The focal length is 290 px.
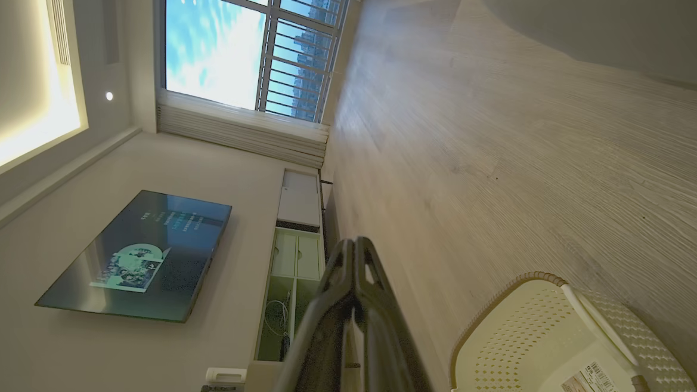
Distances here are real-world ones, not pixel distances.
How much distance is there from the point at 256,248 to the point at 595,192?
226.5 cm

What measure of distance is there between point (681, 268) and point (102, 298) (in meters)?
2.238

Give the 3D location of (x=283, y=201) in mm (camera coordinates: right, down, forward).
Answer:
(-527, 49, 2423)

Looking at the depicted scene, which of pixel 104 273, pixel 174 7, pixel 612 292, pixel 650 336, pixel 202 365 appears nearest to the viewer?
pixel 650 336

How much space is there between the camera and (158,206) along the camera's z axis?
2.414 m

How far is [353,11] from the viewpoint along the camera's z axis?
3.508m

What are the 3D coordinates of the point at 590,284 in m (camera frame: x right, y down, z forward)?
(0.399, 0.146, 0.478)

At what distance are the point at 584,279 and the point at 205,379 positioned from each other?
166.7 cm

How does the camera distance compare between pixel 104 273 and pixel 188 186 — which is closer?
pixel 104 273

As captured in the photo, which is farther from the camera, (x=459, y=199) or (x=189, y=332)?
(x=189, y=332)

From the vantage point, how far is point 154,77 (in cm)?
354.0

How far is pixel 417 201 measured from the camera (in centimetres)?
115.9

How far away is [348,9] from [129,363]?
150.82 inches

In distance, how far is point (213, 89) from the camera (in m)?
4.059

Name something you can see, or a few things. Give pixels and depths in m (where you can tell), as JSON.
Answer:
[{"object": "tall railed window", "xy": [239, 51]}, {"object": "wall-mounted television", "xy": [135, 255], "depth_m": 1.930}, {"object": "low cabinet", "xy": [296, 235], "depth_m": 2.095}]

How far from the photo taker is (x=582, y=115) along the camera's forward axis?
1.801 ft

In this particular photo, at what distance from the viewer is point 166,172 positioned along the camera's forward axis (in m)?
3.125

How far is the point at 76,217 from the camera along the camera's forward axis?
2258 millimetres
